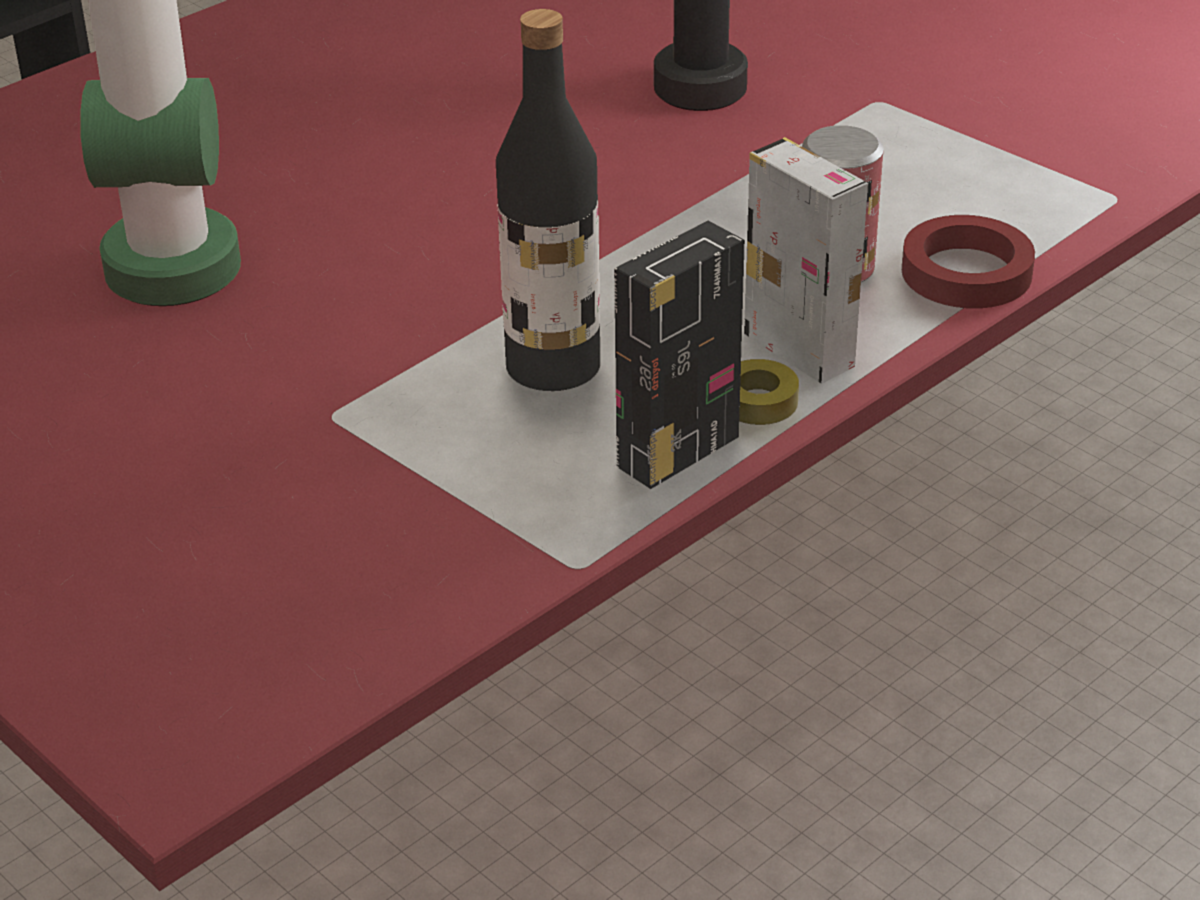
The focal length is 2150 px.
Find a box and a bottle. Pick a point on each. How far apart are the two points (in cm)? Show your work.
Box: at (804, 258), depth ≈ 164.3 cm
Bottle: at (548, 224), depth ≈ 159.6 cm
Difference across the image ≈ 19.6 cm
Depth difference = 164.3 − 159.6 = 4.7 cm
Distance = √(difference across the image² + depth difference²) = √(19.6² + 4.7²) = 20.2 cm
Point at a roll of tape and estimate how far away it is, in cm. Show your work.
Location: (771, 401)
Edges: (740, 391), (798, 393)
Size in the image = √((798 − 740)² + (393 − 391)²) = 58 px
Actual size ≈ 4.4 cm
Distance = focal length × actual size ÷ size in the image = 2150 × 4.4 ÷ 58 = 163.1 cm
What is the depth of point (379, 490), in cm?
159.4
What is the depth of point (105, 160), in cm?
172.1
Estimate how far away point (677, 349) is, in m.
1.53
